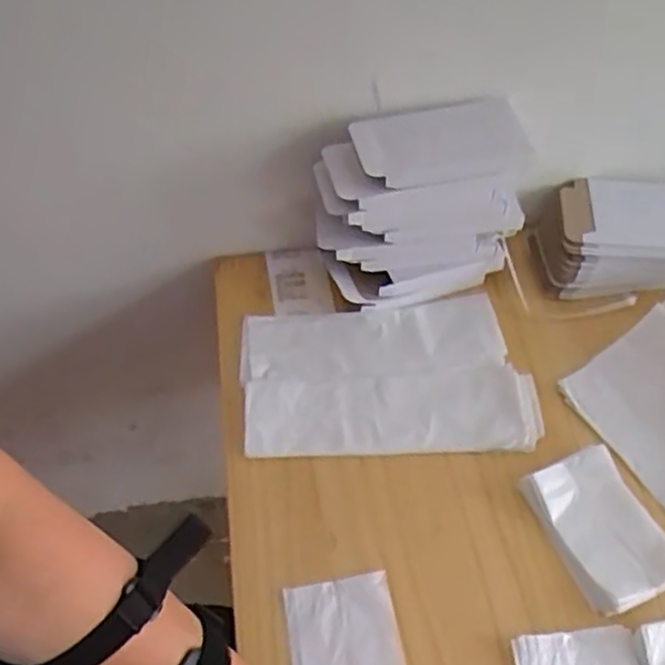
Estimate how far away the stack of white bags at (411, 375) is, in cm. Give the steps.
Endpoints: (244, 396), (533, 380)
Physical size ≈ 27.4 cm
Size in pixels = sqrt((533 - 244)^2 + (396 - 380)^2) = 289 px
Focal length ≈ 720 px
Depth = focal length * physical size / size in pixels = 720 * 27.4 / 289 = 68.3 cm
